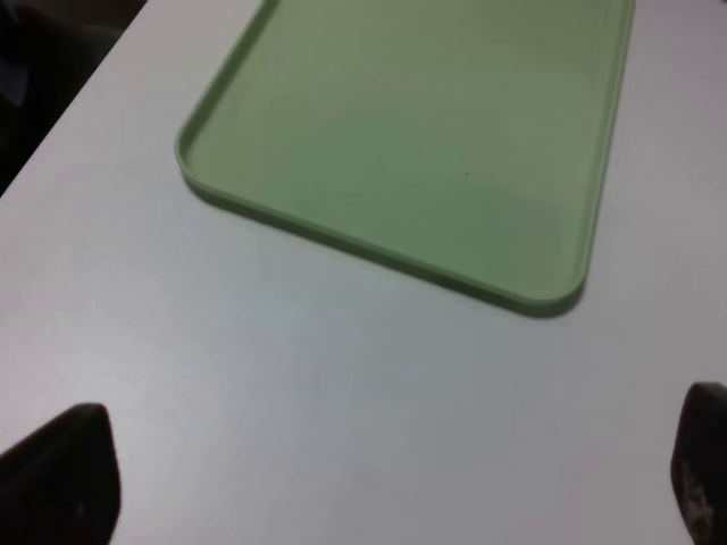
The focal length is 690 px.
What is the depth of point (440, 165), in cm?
44.7
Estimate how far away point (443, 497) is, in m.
0.34
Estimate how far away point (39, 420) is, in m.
0.34
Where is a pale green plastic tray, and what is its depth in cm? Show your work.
Pixel: (427, 136)
Edges: (208, 89), (606, 160)
Apparent span = sqrt((606 - 208)**2 + (160 - 89)**2) = 404 px
True span ~ 26.5 cm
Distance from the camera = focal length * true span / apparent span = 690 * 26.5 / 404 = 45.3 cm
